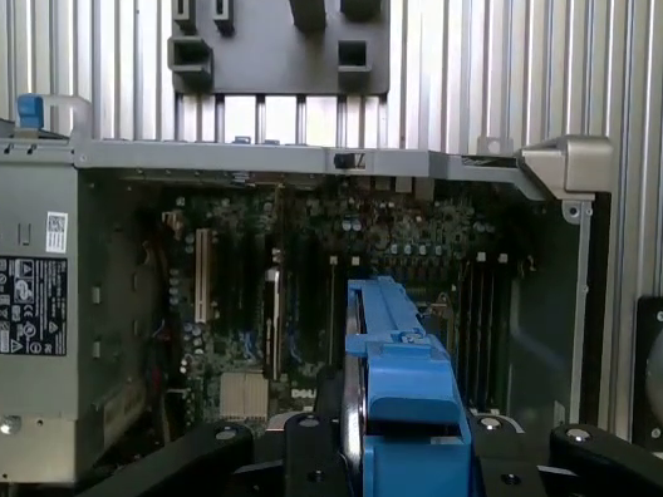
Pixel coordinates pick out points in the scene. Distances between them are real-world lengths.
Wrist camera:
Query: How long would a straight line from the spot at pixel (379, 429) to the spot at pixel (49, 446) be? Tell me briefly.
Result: It's about 315 millimetres.
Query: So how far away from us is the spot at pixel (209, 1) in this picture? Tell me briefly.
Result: About 460 millimetres from the camera.
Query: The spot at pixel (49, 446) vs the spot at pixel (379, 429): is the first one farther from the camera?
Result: Yep.
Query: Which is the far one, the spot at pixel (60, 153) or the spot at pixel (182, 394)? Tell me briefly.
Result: I think the spot at pixel (182, 394).
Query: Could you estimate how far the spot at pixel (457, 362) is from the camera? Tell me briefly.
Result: Around 472 millimetres.
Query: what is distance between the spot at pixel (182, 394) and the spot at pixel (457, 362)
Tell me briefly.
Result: It comes to 263 millimetres.
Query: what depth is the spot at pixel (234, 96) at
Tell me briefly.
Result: Roughly 474 millimetres.
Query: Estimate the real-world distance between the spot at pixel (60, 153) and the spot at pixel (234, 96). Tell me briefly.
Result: That's roughly 198 millimetres.
